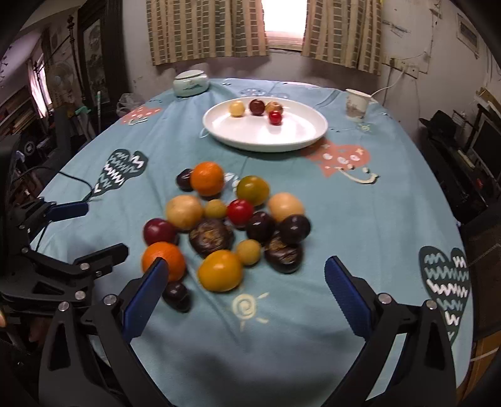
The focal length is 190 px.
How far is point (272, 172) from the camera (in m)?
0.289
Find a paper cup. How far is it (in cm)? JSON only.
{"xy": [357, 100], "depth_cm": 38.7}
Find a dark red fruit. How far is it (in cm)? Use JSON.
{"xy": [157, 229], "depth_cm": 18.6}
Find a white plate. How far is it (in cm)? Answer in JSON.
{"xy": [303, 125], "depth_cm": 38.6}
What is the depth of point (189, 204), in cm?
21.2
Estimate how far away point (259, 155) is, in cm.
31.5
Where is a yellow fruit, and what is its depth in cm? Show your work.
Position in the image: (219, 273)
Opposite edges: (211, 253), (229, 290)
Size in pixels = √((229 - 211)² + (290 - 253)²) = 41 px
Actual size ≈ 3.7 cm
Distance = focal length · actual size / size in pixels = 190 · 3.7 / 41 = 17.1 cm
